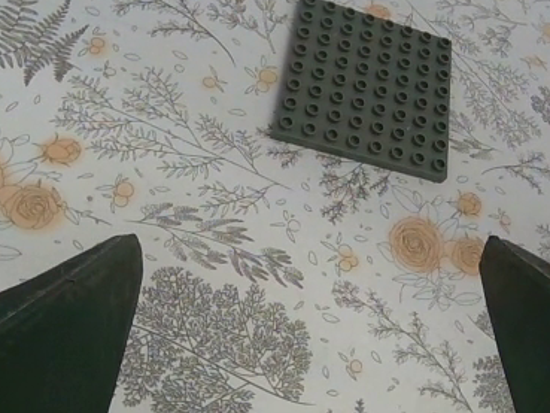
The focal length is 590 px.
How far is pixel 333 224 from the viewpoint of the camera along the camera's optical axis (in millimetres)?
381

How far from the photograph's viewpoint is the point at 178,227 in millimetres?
359

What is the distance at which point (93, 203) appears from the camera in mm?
354

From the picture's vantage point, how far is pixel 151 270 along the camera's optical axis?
1.135ft

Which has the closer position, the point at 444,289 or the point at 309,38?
the point at 444,289

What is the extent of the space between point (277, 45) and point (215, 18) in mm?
49

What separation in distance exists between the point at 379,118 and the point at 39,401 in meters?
0.344

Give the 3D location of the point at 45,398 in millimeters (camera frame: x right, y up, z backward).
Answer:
(-39, -32, -103)

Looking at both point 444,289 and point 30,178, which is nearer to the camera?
point 30,178

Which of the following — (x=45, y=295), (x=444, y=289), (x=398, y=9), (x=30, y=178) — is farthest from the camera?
(x=398, y=9)

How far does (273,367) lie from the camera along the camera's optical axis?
1.112ft

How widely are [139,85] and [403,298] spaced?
0.727 ft

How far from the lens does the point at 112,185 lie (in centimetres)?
36.1

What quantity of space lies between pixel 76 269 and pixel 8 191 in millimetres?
255

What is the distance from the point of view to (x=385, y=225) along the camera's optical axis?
1.277 ft

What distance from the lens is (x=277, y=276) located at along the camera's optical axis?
0.360m

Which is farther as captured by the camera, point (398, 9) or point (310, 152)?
point (398, 9)

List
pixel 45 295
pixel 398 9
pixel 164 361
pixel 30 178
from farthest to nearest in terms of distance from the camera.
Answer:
pixel 398 9, pixel 30 178, pixel 164 361, pixel 45 295

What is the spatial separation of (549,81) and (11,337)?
48.8cm

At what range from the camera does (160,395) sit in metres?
0.321

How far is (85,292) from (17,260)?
0.238 m

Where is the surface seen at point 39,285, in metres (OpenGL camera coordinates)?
(-0.043, -0.014, -0.110)

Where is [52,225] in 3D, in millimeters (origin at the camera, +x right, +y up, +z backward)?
(-126, -11, -344)
